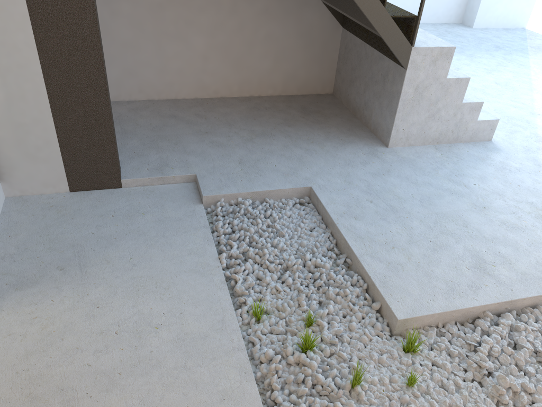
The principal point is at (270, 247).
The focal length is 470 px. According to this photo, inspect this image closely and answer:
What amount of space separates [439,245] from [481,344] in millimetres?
665

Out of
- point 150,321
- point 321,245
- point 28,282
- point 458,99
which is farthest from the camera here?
point 458,99

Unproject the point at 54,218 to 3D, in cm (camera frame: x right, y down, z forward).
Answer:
(-123, -17, 266)

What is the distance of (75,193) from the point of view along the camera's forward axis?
9.45 feet

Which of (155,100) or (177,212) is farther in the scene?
(155,100)

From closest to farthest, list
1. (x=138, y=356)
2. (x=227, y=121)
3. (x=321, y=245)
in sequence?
1. (x=138, y=356)
2. (x=321, y=245)
3. (x=227, y=121)

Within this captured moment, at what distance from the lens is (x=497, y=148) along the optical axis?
145 inches

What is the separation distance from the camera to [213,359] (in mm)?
1961

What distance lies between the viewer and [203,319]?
2135 mm

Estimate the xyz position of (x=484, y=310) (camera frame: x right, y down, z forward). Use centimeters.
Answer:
(104, 30, 228)

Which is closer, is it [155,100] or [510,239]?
[510,239]

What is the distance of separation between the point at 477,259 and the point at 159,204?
6.08 ft

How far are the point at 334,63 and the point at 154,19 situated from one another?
1606 mm

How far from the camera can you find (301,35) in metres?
4.00

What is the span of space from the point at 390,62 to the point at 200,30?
1.54m

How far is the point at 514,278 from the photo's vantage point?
242cm

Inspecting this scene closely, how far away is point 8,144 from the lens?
103 inches

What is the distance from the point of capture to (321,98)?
4.28 metres

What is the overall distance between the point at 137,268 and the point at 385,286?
1.25 metres

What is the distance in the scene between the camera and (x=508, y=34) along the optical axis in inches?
270

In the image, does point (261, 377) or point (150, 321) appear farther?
point (150, 321)

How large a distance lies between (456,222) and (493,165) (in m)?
0.94

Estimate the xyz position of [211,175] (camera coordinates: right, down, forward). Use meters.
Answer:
(-0.39, -0.47, 3.05)
